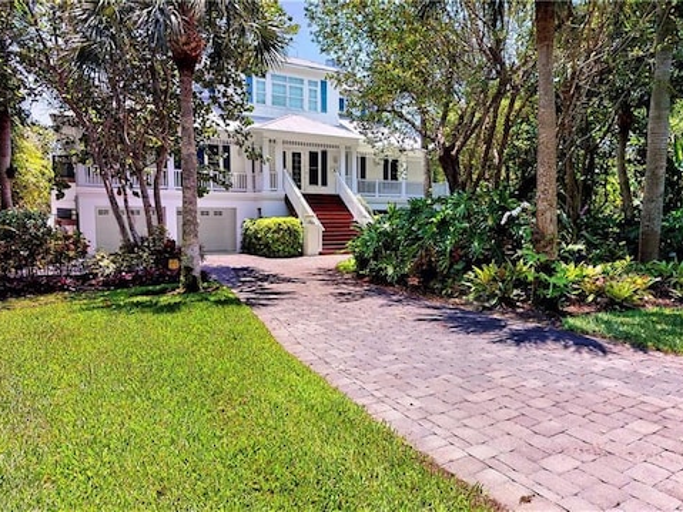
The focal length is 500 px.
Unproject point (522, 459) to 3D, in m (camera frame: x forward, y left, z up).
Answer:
(3.46, -1.26, -1.42)

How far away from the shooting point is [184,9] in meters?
10.1

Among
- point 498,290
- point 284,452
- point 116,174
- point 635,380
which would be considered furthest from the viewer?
point 116,174

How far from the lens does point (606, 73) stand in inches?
519

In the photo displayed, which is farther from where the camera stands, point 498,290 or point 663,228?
point 663,228

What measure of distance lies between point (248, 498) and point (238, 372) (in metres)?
2.44

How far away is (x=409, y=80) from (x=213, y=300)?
26.5ft

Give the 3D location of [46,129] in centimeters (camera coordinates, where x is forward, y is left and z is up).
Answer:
(1920, 1104, 476)

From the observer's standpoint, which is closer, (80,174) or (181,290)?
(181,290)

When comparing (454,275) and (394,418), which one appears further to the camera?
(454,275)

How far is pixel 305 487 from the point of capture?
3.07 meters

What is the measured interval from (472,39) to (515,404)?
36.5 ft

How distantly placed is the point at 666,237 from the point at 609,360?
771cm

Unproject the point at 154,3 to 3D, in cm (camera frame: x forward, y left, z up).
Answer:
(949, 347, 470)

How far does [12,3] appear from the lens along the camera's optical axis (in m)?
12.0

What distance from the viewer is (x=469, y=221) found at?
11.2 meters

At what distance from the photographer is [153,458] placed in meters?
3.40

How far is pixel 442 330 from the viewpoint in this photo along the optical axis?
750 cm

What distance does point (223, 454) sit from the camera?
347 centimetres

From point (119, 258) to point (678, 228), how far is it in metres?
13.8

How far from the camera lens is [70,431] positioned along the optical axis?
384cm

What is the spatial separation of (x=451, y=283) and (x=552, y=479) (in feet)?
25.0

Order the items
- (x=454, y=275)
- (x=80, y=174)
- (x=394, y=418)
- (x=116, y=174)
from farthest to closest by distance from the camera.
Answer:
(x=80, y=174) → (x=116, y=174) → (x=454, y=275) → (x=394, y=418)
